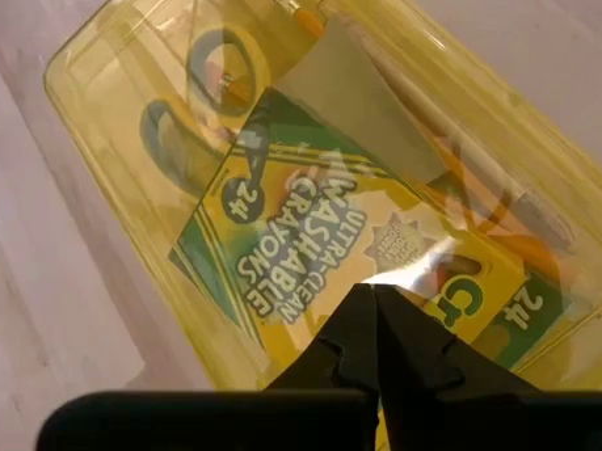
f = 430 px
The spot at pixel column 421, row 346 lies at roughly 7.0 centimeters from the camera.
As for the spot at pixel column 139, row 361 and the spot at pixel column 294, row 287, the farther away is the spot at pixel column 139, row 361.
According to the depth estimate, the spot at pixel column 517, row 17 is 16.4 centimeters from the camera.
